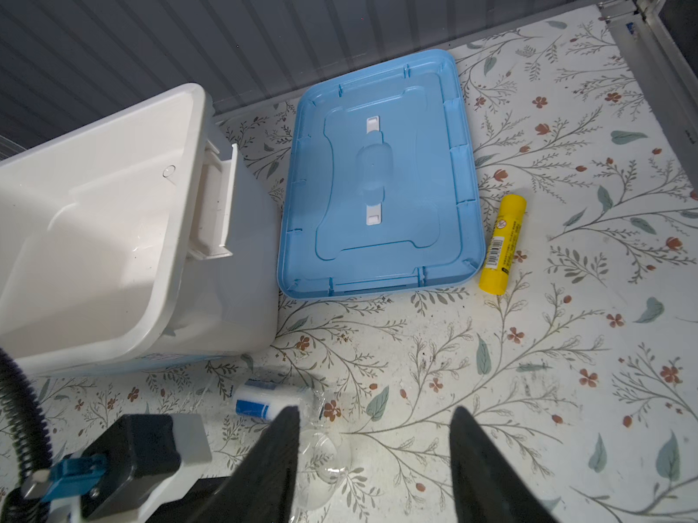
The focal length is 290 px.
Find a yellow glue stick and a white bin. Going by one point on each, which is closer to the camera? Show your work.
Yellow glue stick: pixel (513, 204), depth ~ 29.9 cm
White bin: pixel (126, 224), depth ~ 43.0 cm
Compare the depths: 29.9 < 43.0
Closer: yellow glue stick
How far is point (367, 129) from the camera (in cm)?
41.9
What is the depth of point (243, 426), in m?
0.32
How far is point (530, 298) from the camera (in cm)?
28.5
